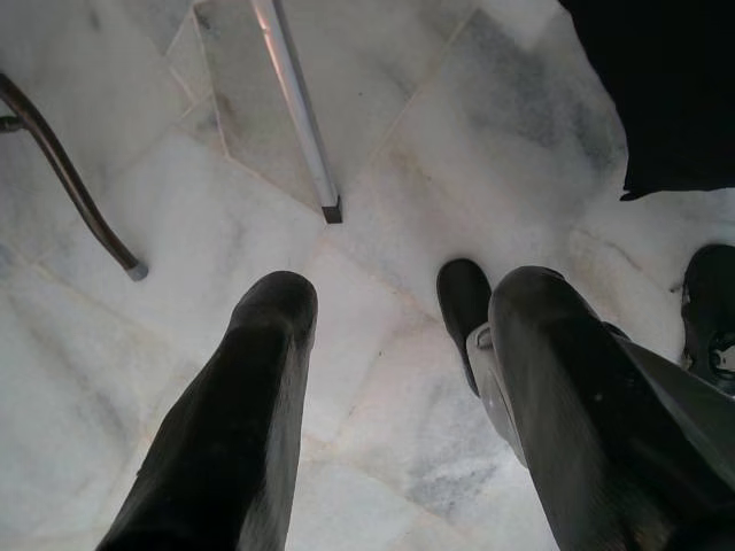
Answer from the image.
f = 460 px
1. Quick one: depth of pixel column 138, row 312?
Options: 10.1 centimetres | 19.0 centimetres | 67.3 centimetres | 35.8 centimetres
67.3 centimetres
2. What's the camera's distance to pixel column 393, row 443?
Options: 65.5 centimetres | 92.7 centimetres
65.5 centimetres
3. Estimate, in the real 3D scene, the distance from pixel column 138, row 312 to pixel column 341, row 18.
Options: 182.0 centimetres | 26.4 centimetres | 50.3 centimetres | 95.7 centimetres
50.3 centimetres
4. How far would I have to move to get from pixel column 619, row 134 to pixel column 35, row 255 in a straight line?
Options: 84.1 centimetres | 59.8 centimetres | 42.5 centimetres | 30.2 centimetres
84.1 centimetres
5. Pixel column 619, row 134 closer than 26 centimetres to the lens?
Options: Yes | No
No
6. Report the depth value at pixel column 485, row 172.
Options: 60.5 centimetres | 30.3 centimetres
60.5 centimetres
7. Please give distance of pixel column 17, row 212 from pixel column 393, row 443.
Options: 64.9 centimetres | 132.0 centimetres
64.9 centimetres
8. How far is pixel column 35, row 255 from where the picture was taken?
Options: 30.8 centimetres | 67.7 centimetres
67.7 centimetres
